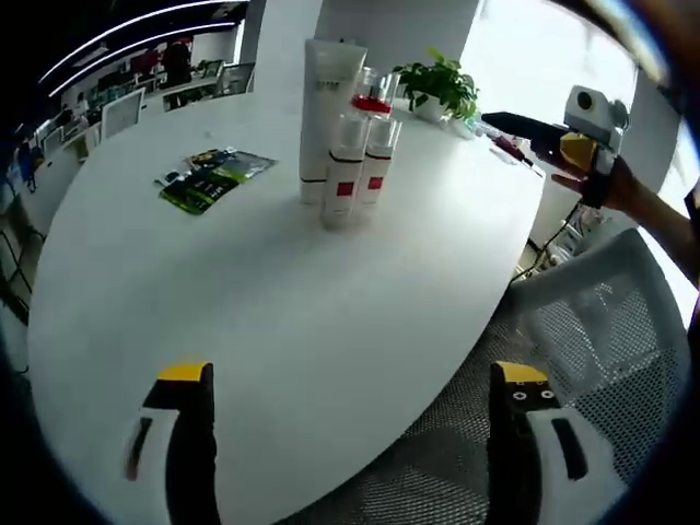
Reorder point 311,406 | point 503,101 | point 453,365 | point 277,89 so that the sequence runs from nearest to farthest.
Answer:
point 311,406, point 453,365, point 503,101, point 277,89

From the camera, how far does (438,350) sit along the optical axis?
0.18m

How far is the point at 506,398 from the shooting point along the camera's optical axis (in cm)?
6.4

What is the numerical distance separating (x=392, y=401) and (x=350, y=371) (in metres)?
0.04

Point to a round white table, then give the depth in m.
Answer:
[273, 295], 0.180 m

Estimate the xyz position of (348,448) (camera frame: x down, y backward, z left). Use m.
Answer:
(0.123, -0.116, 0.004)

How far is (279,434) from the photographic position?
113mm

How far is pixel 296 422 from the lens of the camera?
12.2cm

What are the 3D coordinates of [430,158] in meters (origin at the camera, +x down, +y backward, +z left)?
(-0.242, -0.475, -0.175)

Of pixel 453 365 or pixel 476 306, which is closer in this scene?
pixel 453 365

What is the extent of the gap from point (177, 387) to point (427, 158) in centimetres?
55.4

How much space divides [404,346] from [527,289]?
0.19m

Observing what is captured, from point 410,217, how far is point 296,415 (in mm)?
255

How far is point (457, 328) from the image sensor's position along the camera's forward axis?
0.635ft

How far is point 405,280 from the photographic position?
21.9cm

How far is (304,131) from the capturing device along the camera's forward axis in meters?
0.20

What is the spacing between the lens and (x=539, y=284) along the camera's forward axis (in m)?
0.22

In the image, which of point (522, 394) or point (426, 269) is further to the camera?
point (426, 269)
